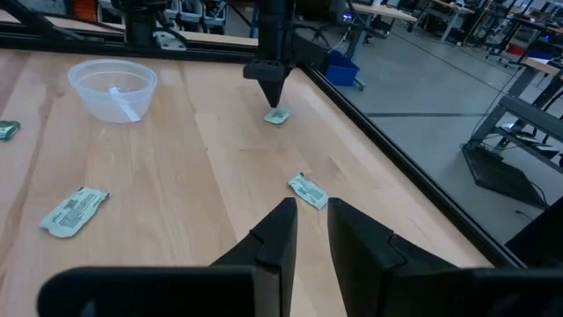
(1) Shift needed to aim at the green-and-white packet at (x=73, y=212), excluding any forward motion?
Solution: Left 21.2 centimeters, then down 8.7 centimeters.
(2) How deep is the green-and-white packet at (x=73, y=212) relative to the fingertips, in the gripper's pointing direction?
Solution: Around 13.9 centimeters.
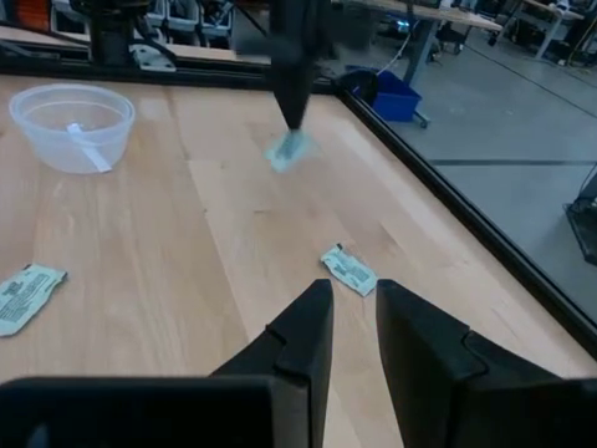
(3) Shift needed to aim at the green-and-white packet at (x=16, y=300), excluding any forward motion?
Solution: Left 21.2 centimeters, then down 8.7 centimeters.
(4) How deep is the green-and-white packet at (x=16, y=300) relative to the fingertips, in the gripper's pointing direction?
Solution: Around 13.9 centimeters.
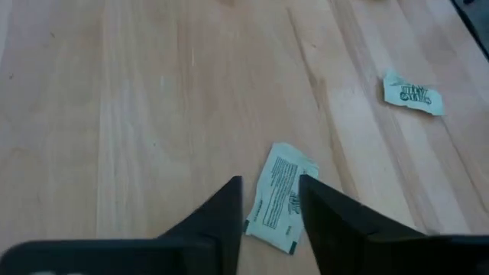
(5) Shift needed to aim at the green-and-white packet at (x=273, y=224), excluding any forward motion?
Solution: Right 0.5 centimeters, then down 3.7 centimeters.
(6) How deep is the green-and-white packet at (x=273, y=224) relative to the fingertips, in the gripper's pointing direction?
Solution: Around 1.8 centimeters.
